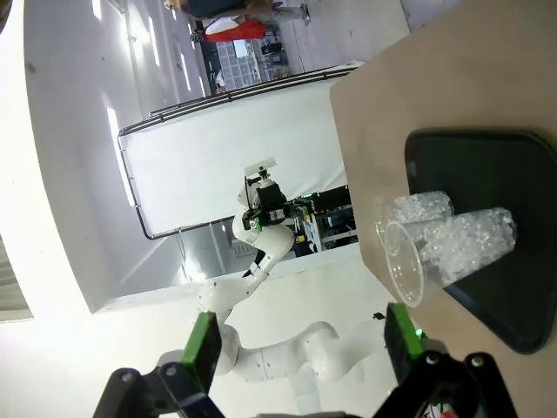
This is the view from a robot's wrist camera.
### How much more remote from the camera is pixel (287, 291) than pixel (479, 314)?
1.55 m

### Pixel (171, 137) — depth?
2.29 m

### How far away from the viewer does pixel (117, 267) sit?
2.53 m

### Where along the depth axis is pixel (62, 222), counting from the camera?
1.90 m

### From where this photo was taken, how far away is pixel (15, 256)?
1.79 m

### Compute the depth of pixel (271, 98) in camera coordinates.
2.22 m

